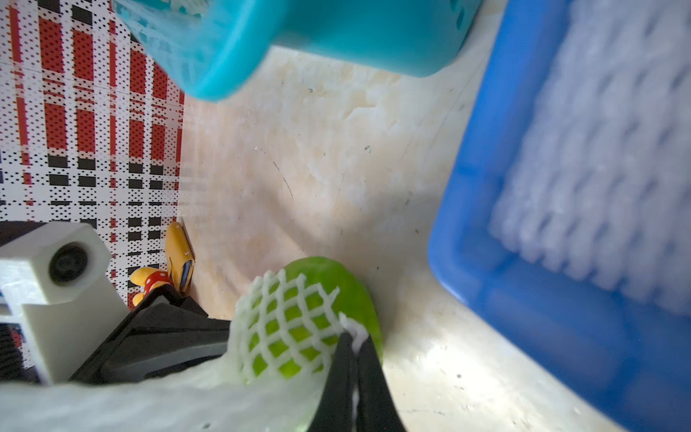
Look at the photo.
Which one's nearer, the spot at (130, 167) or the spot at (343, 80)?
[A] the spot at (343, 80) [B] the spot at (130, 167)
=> [A]
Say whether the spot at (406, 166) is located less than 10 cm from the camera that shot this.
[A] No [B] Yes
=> [A]
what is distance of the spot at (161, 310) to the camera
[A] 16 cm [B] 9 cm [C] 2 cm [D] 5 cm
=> [A]
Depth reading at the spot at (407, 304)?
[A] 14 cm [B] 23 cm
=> [A]
